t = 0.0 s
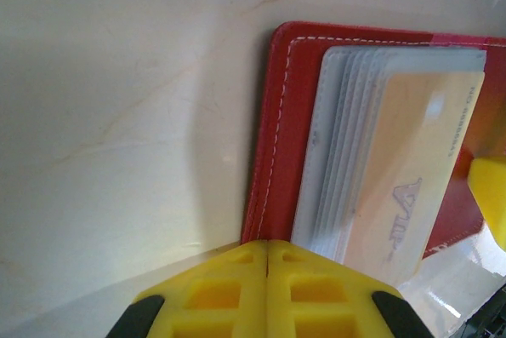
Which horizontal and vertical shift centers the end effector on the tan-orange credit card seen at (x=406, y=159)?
Correction is 4.3 centimeters right and 2.0 centimeters up.
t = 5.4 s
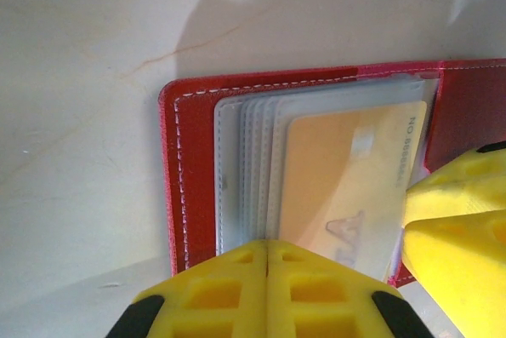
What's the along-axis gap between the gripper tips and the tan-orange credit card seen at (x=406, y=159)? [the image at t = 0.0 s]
Around 2.0 centimeters forward.
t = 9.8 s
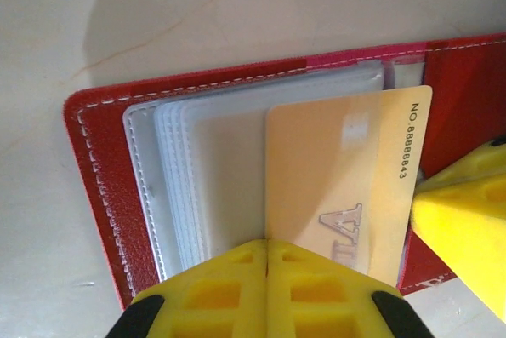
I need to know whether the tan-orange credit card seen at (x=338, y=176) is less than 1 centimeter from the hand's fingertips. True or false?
false
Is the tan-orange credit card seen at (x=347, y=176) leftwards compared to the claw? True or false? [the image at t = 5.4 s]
false
